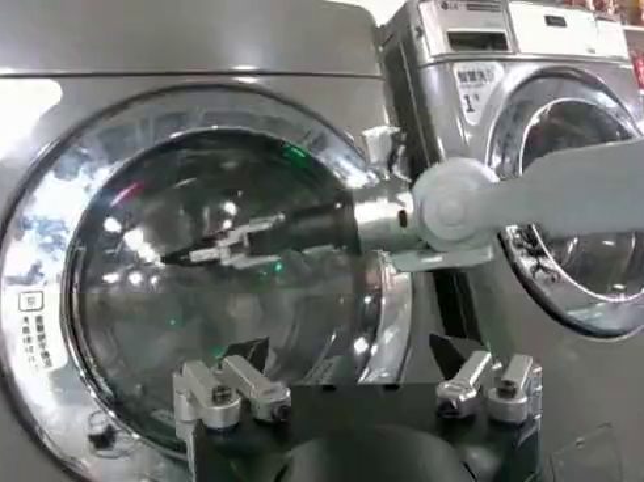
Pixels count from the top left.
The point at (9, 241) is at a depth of 49 centimeters.
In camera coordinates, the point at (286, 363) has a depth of 64 centimeters.
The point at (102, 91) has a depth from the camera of 56 centimeters.
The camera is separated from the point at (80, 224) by 53 centimeters.
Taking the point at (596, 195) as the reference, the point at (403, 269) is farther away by 10 centimeters.
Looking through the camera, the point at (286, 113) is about 66 centimeters away.
